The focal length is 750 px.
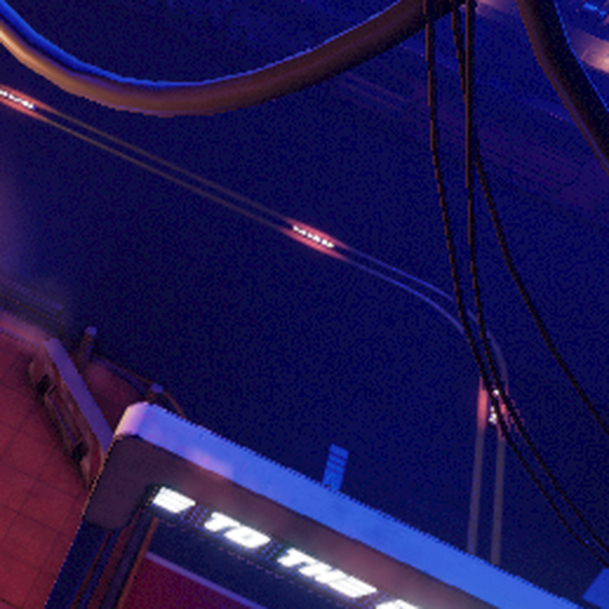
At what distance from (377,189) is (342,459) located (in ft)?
31.0

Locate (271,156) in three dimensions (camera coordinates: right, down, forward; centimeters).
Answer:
(-105, -381, 2091)

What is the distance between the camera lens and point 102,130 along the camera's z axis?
1870cm

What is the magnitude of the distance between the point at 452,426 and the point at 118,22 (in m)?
15.0

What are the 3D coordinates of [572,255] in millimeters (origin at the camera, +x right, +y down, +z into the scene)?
(7040, -1147, 23449)

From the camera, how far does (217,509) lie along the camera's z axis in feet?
13.6

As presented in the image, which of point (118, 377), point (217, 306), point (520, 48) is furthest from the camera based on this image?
point (520, 48)

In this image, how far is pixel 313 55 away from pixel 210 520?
2.73m

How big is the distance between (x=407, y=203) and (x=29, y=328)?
39.1ft

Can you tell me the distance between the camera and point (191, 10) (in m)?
23.8

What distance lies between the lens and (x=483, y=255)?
21.6 m

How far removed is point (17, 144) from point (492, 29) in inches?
636

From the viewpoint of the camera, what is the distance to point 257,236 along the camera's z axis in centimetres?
1829

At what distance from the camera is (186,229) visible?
685 inches

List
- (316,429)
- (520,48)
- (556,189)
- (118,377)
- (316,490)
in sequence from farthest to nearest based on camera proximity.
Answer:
1. (520,48)
2. (556,189)
3. (316,429)
4. (118,377)
5. (316,490)

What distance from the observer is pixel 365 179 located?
21942 millimetres

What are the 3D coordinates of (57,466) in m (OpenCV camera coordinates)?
(-3.99, 2.63, 11.51)

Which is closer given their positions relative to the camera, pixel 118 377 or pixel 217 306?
pixel 118 377

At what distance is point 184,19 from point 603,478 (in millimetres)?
17042

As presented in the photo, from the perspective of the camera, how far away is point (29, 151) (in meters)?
17.0

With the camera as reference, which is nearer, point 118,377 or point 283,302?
point 118,377

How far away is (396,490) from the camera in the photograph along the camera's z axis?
14608 mm
